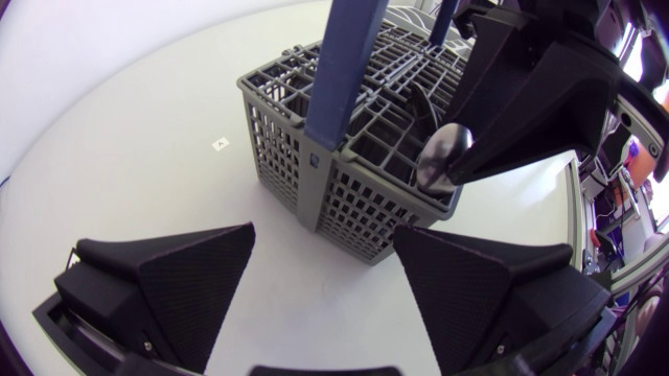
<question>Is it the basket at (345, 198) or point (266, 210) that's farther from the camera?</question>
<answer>point (266, 210)</answer>
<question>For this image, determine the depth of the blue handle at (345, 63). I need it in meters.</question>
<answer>0.081 meters</answer>
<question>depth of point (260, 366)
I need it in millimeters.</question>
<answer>135 millimeters</answer>
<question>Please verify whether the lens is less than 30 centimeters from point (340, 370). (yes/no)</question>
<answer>yes</answer>
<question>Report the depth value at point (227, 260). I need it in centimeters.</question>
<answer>7.9 centimeters</answer>
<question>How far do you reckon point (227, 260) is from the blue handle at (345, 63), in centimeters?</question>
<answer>8.6 centimeters</answer>
